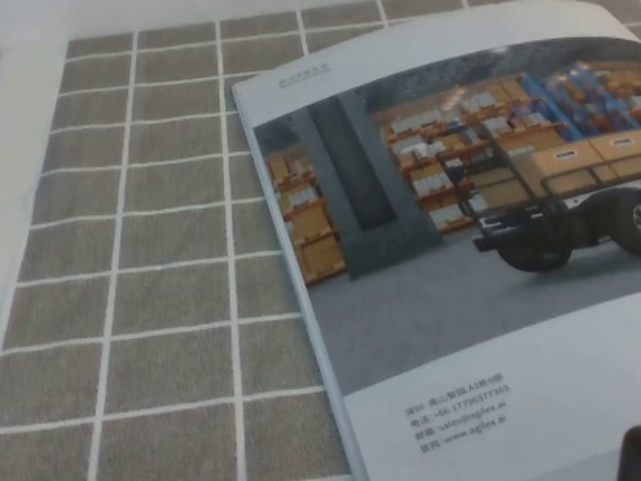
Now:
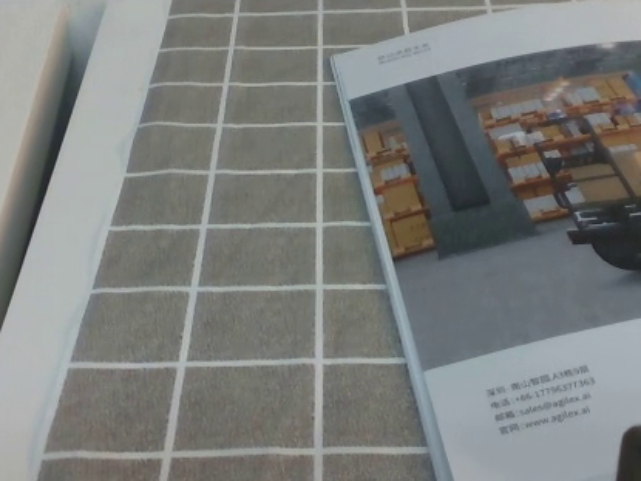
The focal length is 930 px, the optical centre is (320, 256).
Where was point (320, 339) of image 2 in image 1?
[238, 376]
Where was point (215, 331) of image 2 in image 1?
[131, 380]
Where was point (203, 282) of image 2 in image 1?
[116, 330]
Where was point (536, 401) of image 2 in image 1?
[454, 415]
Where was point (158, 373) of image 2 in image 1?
[74, 431]
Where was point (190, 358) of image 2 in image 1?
[107, 411]
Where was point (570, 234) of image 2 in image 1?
[476, 242]
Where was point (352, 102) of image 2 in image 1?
[257, 130]
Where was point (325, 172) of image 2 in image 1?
[233, 204]
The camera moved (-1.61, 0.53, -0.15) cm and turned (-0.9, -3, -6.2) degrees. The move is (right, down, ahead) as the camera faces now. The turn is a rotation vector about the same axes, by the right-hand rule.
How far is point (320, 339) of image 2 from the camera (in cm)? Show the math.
Same point in image 1: (238, 376)
Lens distortion: small
With the camera's turn undone = (238, 376) rotated by (0.9, 3, 6.2) degrees = (275, 354)
Parallax in x = 275 - 320 = -45 px
Pixels from centre = 275 - 320 = -45 px
Depth = (focal length * move right - pixels from centre * move ahead) / parallax = (930 * (-1.61) - (-45) * (-0.15)) / (-45) = (-1497.3 - 6.75) / (-45) = -1504.05 / (-45) = 33.4 cm
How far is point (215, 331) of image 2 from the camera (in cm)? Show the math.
Same point in image 1: (131, 380)
Lens distortion: small
With the camera's turn undone = (131, 380) rotated by (0.9, 3, 6.2) degrees = (170, 346)
Parallax in x = 170 - 215 = -45 px
Pixels from centre = 170 - 320 = -150 px
Depth = (focal length * move right - pixels from centre * move ahead) / parallax = (930 * (-1.61) - (-150) * (-0.15)) / (-45) = (-1497.3 - 22.5) / (-45) = -1519.8 / (-45) = 33.8 cm
